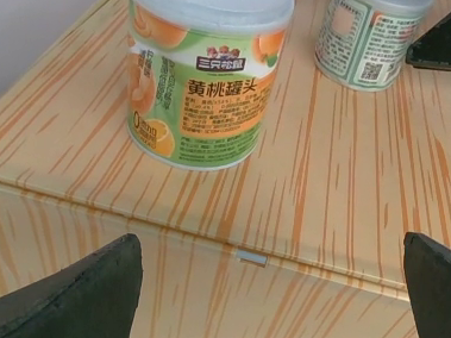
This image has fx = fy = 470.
**Question:** Seen from the camera, does reaching the small pale-lidded can at (379, 5) from its right put the hand between the orange-green can at (210, 8) and the small pale-lidded can at (379, 5)?
[a] no [b] yes
**Answer:** a

**Question:** If the orange-green can at (210, 8) were shoved sideways into the small pale-lidded can at (379, 5), which side of the orange-green can at (210, 8) would take the hit, left or right, as the camera sees it?
[a] right [b] left
**Answer:** a

**Question:** If a function returns true when its first argument is nearer the camera, does `check(the small pale-lidded can at (379, 5), the orange-green can at (210, 8))` return true?
[a] no [b] yes
**Answer:** a

